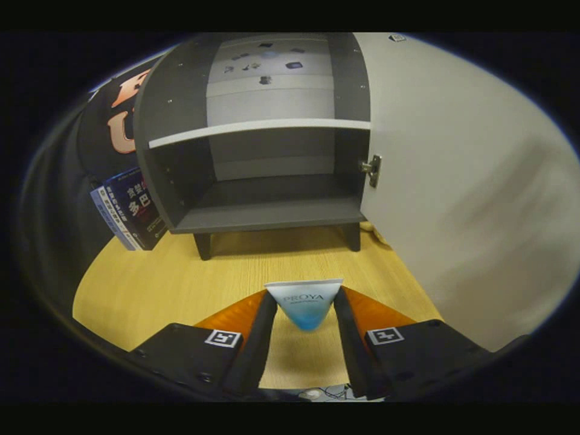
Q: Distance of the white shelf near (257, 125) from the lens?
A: 10.2 inches
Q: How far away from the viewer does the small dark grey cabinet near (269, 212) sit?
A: 15.0 inches
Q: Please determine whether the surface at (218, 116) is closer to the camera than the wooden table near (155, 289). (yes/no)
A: No
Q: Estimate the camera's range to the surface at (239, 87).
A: 17.6 inches
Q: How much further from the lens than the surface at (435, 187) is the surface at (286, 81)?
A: 11.1 inches
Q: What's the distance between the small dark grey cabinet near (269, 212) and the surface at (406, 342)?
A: 13.6 inches
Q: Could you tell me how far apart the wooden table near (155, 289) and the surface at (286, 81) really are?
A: 27.2 inches
